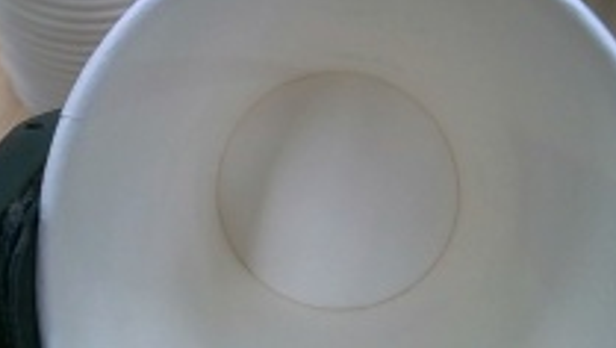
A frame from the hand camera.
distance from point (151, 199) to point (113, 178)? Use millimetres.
10 mm.
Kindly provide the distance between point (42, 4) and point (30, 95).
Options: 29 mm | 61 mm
61 mm
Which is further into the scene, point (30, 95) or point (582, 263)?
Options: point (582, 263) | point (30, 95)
point (30, 95)
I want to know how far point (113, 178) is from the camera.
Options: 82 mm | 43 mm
82 mm
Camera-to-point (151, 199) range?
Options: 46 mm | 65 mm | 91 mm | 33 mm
91 mm
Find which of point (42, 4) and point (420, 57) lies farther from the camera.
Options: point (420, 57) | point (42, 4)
point (42, 4)
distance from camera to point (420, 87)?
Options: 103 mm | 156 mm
103 mm
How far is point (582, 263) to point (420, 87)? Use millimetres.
35 mm.
